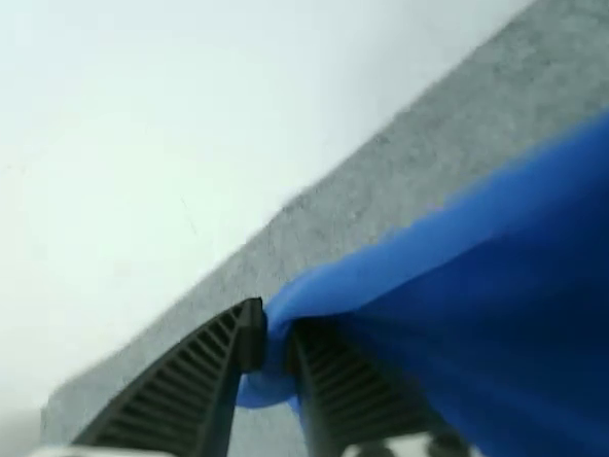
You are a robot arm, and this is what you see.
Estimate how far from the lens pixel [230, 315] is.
122 mm
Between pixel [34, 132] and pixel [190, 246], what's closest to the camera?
pixel [34, 132]
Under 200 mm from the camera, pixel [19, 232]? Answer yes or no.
no
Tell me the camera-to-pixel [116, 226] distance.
359 mm
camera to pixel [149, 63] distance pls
285 mm
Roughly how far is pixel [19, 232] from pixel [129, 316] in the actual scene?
132 mm
